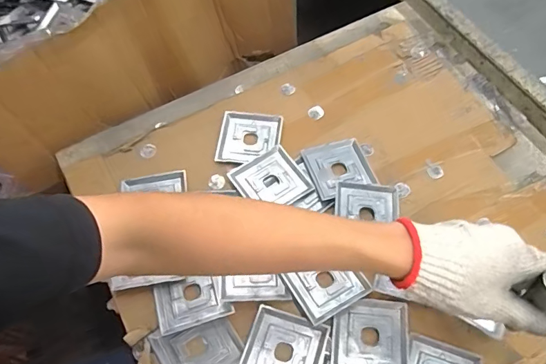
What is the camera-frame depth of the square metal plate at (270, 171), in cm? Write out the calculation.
Edge pixels: (241, 194), (296, 164)
Physical span across the line of sight ≈ 8.9 cm
Span in the image = √((296 − 241)² + (194 − 164)²) = 63 px
Focal length ≈ 420 px
Distance from the camera = focal length × physical span ÷ span in the image = 420 × 8.9 ÷ 63 = 59.3 cm
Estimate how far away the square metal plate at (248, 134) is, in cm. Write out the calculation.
Edge pixels: (218, 137), (280, 137)
Physical span across the line of sight ≈ 9.5 cm
Span in the image = 280 − 218 = 62 px
Distance from the camera = focal length × physical span ÷ span in the image = 420 × 9.5 ÷ 62 = 64.4 cm
